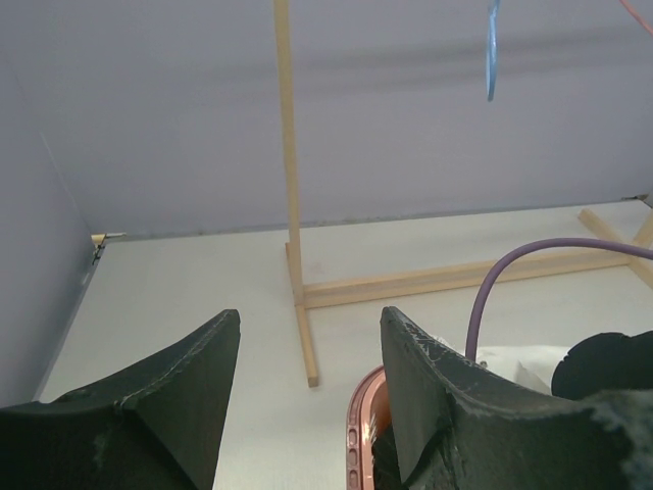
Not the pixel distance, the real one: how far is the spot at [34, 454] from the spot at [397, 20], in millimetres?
roughly 686 mm
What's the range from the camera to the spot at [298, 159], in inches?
roughly 28.5 in
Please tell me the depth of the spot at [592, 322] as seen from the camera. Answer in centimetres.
roughly 59.7 cm
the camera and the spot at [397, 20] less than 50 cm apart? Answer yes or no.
no
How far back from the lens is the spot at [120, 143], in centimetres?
roughly 66.0 cm
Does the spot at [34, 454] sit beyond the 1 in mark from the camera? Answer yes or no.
yes
